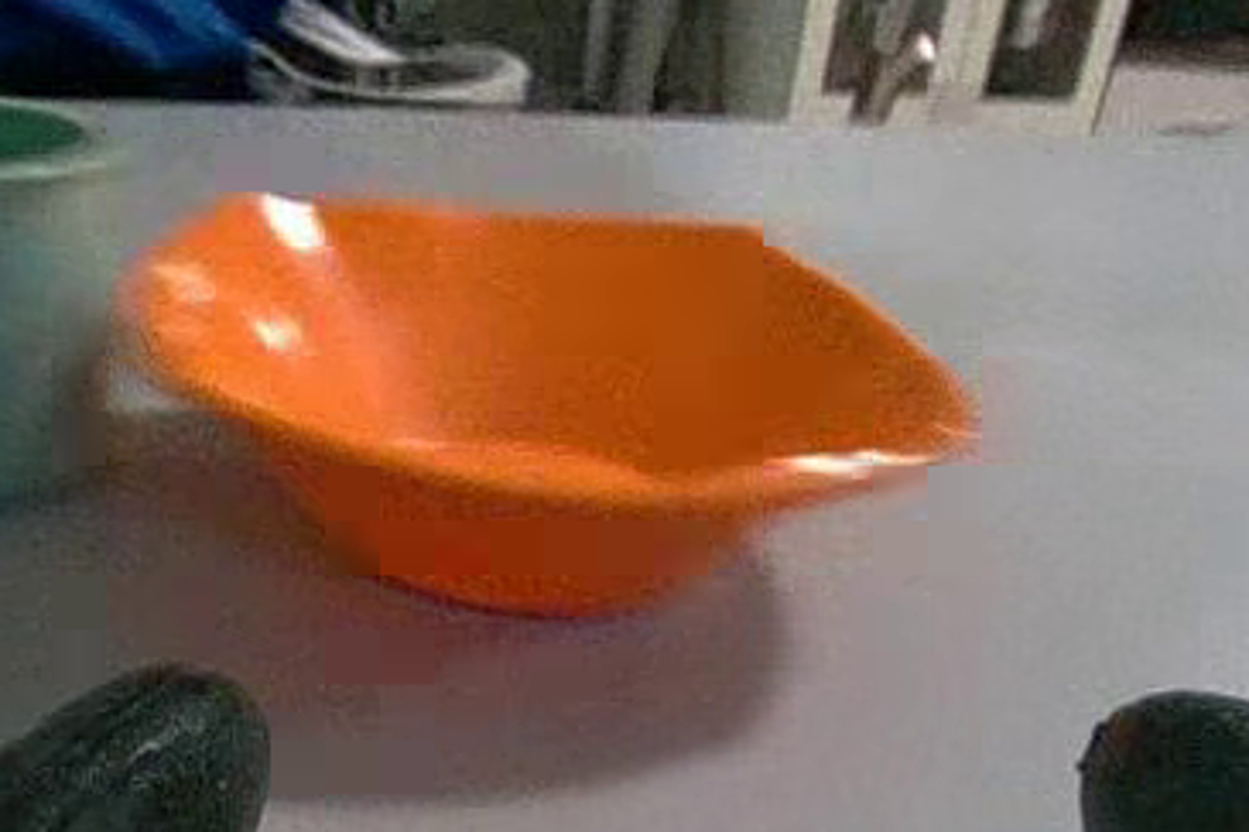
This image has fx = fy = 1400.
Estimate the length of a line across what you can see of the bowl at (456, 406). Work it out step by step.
True size ~ 16.6 cm
Edges: (173, 388), (972, 441)
Size in pixels = sqrt((972 - 173)**2 + (441 - 388)**2) = 801 px
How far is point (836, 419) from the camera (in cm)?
34.8
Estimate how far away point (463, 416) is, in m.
0.389
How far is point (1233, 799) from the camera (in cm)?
8.7
